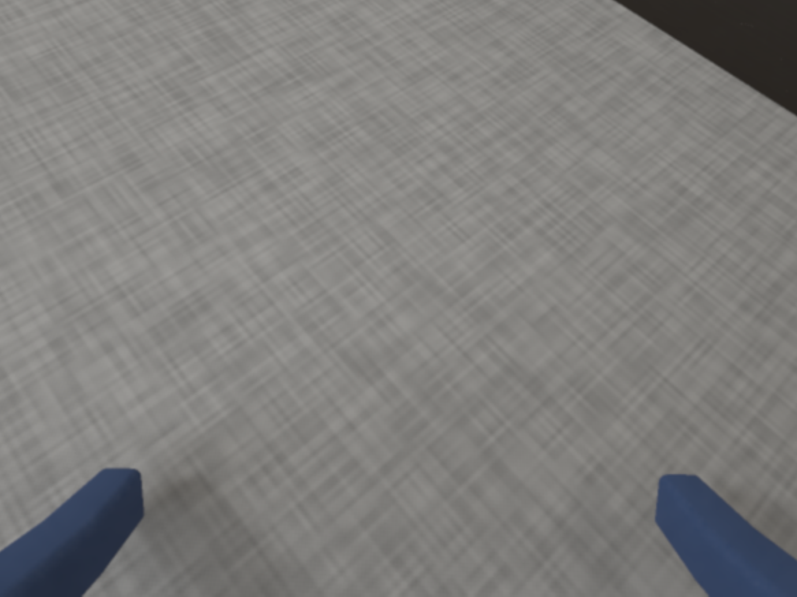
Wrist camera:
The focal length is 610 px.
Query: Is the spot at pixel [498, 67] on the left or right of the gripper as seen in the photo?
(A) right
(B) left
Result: A
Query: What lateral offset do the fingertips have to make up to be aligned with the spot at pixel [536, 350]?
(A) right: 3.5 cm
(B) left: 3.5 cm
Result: A
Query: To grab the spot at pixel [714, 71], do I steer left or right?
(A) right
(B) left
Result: A
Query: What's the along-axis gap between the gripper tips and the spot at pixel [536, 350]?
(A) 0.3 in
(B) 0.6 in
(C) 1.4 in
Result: C
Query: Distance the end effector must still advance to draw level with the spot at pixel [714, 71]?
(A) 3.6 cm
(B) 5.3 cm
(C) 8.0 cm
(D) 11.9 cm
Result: D
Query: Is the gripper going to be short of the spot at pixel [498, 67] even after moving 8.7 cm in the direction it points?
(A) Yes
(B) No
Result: A
